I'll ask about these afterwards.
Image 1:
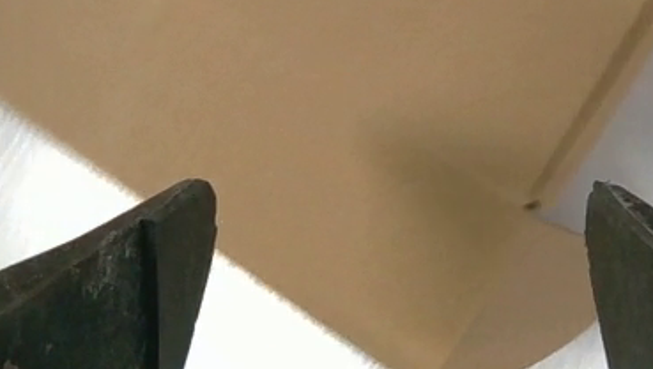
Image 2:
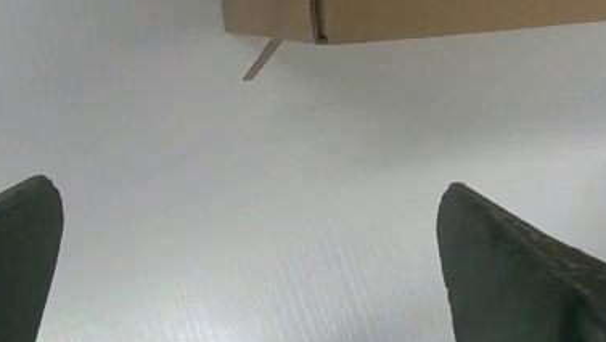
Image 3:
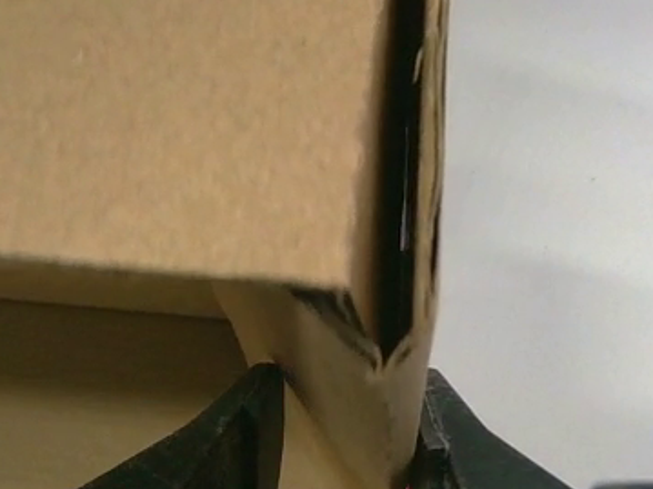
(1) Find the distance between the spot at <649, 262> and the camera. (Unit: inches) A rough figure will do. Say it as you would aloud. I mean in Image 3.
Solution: eleven inches
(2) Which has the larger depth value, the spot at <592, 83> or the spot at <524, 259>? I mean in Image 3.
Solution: the spot at <592, 83>
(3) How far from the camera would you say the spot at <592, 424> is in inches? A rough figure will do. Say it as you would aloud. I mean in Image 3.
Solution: nine inches
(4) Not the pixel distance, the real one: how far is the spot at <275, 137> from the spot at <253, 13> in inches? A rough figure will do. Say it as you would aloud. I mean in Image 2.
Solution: four inches
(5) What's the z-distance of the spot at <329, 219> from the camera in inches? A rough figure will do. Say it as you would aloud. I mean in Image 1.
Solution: eight inches
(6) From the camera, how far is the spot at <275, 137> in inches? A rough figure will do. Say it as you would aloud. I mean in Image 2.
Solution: fifteen inches
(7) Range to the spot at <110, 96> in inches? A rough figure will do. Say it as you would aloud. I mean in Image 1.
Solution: nine inches
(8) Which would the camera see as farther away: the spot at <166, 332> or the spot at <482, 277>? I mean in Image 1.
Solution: the spot at <482, 277>
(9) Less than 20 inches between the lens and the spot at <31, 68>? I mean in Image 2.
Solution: yes
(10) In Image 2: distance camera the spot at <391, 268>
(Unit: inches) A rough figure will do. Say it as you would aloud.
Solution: sixteen inches
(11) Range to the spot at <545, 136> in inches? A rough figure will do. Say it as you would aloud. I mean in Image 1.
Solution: seven inches
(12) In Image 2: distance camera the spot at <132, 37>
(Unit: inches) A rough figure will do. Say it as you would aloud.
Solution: fourteen inches
